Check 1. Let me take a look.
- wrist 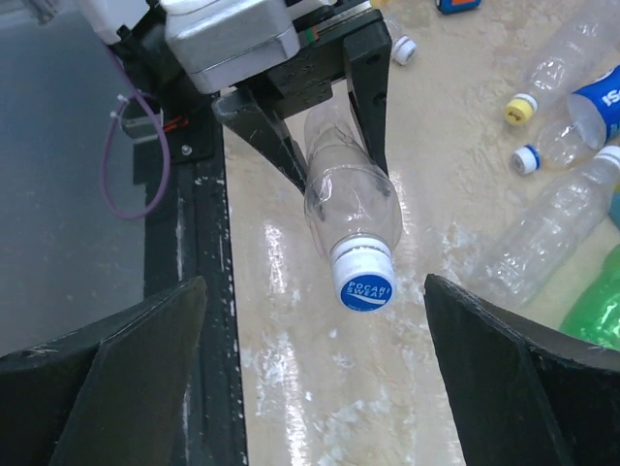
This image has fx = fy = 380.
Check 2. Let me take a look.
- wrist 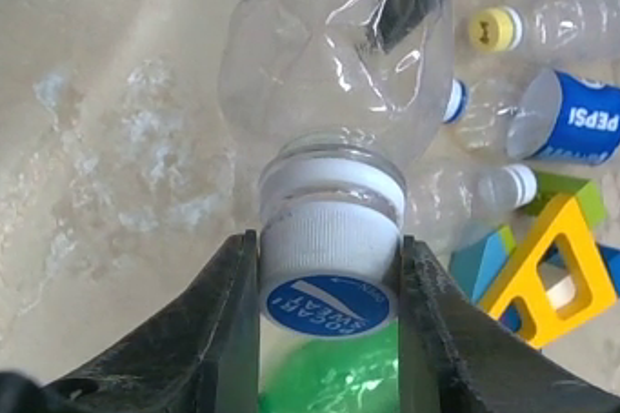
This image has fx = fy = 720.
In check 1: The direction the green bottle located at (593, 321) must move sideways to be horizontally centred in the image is left.
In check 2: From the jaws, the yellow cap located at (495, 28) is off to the right as seen in the photo.
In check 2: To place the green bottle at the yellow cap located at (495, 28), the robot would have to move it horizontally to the right in the image.
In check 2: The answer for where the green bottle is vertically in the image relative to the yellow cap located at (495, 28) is down.
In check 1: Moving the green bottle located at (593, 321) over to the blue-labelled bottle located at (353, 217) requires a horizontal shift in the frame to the left.
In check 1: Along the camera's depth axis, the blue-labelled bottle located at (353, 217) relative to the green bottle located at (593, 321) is closer.
